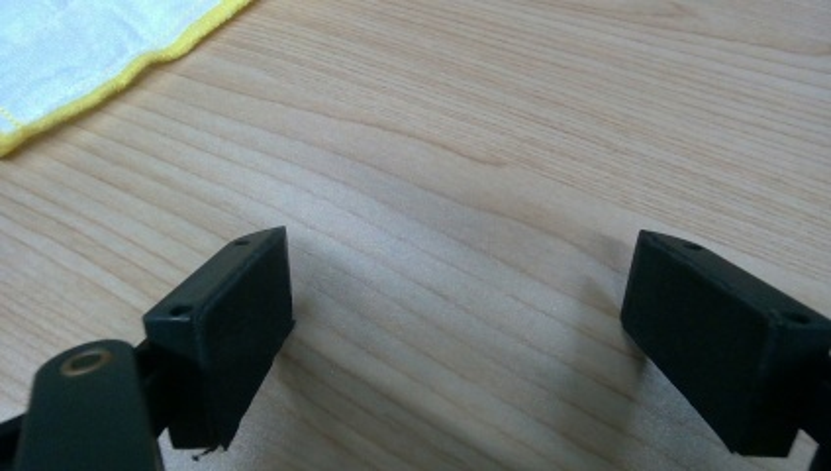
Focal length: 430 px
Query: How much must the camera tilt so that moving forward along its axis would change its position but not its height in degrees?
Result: approx. 63 deg
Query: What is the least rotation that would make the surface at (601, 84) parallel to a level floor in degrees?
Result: approx. 0 deg
